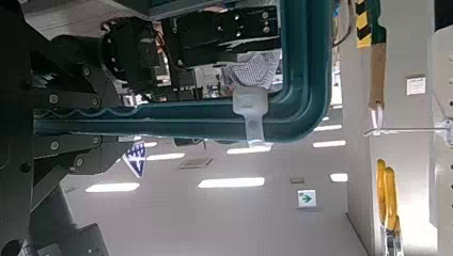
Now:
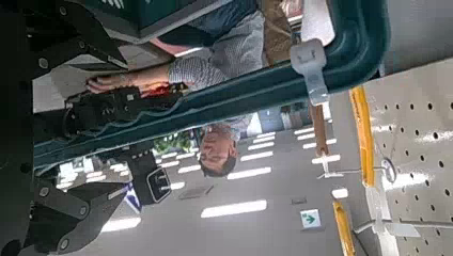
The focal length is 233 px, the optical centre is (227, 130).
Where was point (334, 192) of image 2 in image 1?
[333, 176]
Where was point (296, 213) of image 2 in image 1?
[293, 192]
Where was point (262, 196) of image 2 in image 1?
[260, 173]
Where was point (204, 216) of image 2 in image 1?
[201, 186]
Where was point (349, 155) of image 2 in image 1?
[356, 139]
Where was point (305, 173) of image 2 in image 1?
[305, 154]
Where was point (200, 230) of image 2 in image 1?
[197, 200]
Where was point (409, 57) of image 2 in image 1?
out of view
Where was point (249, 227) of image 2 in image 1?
[245, 201]
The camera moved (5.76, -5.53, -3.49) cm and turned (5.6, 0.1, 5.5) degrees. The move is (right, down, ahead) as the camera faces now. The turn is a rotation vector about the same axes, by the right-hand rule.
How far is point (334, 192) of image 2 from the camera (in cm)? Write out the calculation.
In image 1: (333, 176)
Lens distortion: small
With the camera's turn undone = (333, 176) rotated by (-5.6, -0.1, -5.5) degrees = (340, 189)
Shift in x = 340 - 334 = 6 px, too small to triangulate
Depth ≈ 344.2 cm
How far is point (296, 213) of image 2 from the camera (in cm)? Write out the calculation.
In image 1: (293, 192)
Lens distortion: small
With the camera's turn undone = (293, 192) rotated by (-5.6, -0.1, -5.5) degrees = (301, 210)
Shift in x = 301 - 296 = 5 px, too small to triangulate
Depth ≈ 328.2 cm
